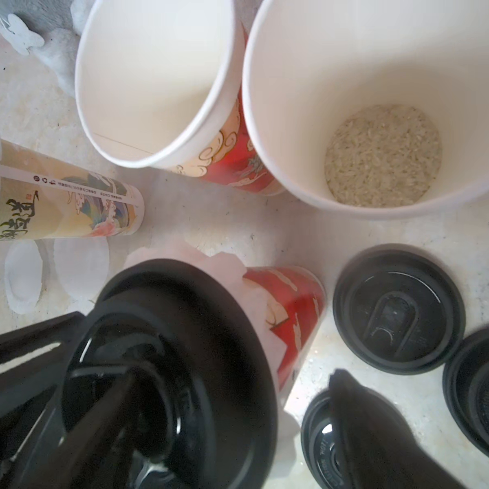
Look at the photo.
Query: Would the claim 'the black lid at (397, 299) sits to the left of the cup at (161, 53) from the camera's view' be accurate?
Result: No
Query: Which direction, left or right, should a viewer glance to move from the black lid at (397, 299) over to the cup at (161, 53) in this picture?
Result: Left
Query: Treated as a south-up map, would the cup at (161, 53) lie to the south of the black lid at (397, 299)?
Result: Yes
